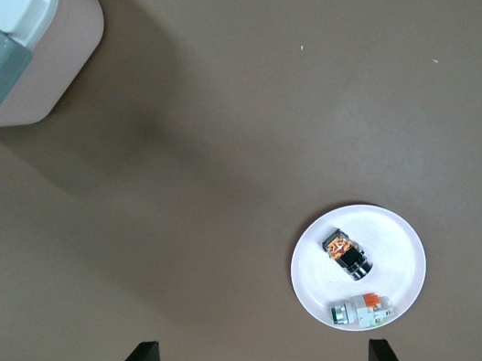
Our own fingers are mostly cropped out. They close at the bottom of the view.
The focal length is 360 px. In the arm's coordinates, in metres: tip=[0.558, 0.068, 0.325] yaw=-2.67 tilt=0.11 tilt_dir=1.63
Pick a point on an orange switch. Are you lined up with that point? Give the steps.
Orange switch: at (370, 309)
Where the gripper would land: (288, 209)
Gap right in the picture ~ 0.113 m
Gap up in the picture ~ -0.133 m
Picture right, in the arm's axes = (cos(yaw), sin(yaw)) = (cos(-2.67), sin(-2.67)) = (-0.891, -0.454)
Picture up, in the arm's axes = (-sin(yaw), cos(yaw)) = (0.454, -0.891)
Move = gap right * picture right + gap up * picture up = 0.113 * (-0.891, -0.454) + (-0.133) * (0.454, -0.891) = (-0.161, 0.067) m
Goal = tip + move = (0.558, 0.068) + (-0.161, 0.067) = (0.397, 0.135) m
Distance to move = sqrt((-0.161)**2 + 0.067**2) = 0.174 m
Lined up (within 0.02 m)? 0.174 >= 0.02, so no
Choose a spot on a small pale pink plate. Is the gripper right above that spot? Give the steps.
Small pale pink plate: at (395, 249)
Where the gripper would land: (288, 209)
Gap right in the picture ~ 0.149 m
Gap up in the picture ~ -0.056 m
Picture right, in the arm's axes = (cos(yaw), sin(yaw)) = (cos(-2.67), sin(-2.67)) = (-0.891, -0.454)
Picture up, in the arm's axes = (-sin(yaw), cos(yaw)) = (0.454, -0.891)
Move = gap right * picture right + gap up * picture up = 0.149 * (-0.891, -0.454) + (-0.056) * (0.454, -0.891) = (-0.158, -0.018) m
Goal = tip + move = (0.558, 0.068) + (-0.158, -0.018) = (0.400, 0.050) m
Distance to move = sqrt((-0.158)**2 + (-0.018)**2) = 0.159 m
Lined up (within 0.02 m)? 0.159 >= 0.02, so no
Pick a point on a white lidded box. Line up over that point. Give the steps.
White lidded box: at (34, 52)
Where the gripper would land: (288, 209)
Gap right in the picture ~ -0.229 m
Gap up in the picture ~ 0.175 m
Picture right, in the arm's axes = (cos(yaw), sin(yaw)) = (cos(-2.67), sin(-2.67)) = (-0.891, -0.454)
Picture up, in the arm's axes = (-sin(yaw), cos(yaw)) = (0.454, -0.891)
Move = gap right * picture right + gap up * picture up = -0.229 * (-0.891, -0.454) + 0.175 * (0.454, -0.891) = (0.283, -0.052) m
Goal = tip + move = (0.558, 0.068) + (0.283, -0.052) = (0.841, 0.016) m
Distance to move = sqrt(0.283**2 + (-0.052)**2) = 0.288 m
Already lined up (within 0.02 m)? 0.288 >= 0.02, so no
